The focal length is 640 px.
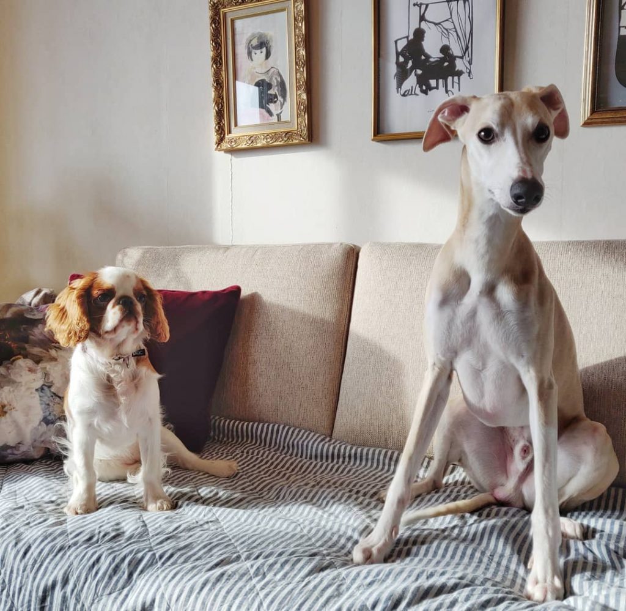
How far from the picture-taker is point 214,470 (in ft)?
5.35

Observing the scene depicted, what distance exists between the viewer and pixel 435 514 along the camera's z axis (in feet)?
4.36

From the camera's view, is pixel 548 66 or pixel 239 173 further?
pixel 239 173

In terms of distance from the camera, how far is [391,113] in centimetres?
208

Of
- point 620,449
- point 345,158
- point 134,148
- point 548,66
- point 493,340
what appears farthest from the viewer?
point 134,148

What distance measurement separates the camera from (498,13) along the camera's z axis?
187cm

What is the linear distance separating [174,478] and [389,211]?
110cm

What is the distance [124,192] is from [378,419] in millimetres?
1523

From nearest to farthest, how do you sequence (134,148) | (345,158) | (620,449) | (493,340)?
(493,340), (620,449), (345,158), (134,148)

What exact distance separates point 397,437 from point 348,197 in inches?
35.1

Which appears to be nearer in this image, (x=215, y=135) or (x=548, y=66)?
(x=548, y=66)

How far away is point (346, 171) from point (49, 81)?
145cm

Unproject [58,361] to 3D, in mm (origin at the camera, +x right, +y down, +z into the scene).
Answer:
(-698, 155, 1762)

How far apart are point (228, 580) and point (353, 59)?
169 centimetres

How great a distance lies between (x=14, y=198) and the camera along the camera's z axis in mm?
2887

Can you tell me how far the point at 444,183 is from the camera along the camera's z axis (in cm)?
203

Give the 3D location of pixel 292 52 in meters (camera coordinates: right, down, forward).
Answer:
(-0.07, -0.87, 2.20)

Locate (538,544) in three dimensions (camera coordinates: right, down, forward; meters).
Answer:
(0.38, 0.40, 1.08)

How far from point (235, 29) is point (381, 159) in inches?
29.0

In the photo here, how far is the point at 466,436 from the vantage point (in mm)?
1439

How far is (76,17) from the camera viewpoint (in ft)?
8.68

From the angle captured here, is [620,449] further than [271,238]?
No

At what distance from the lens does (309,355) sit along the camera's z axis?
184cm
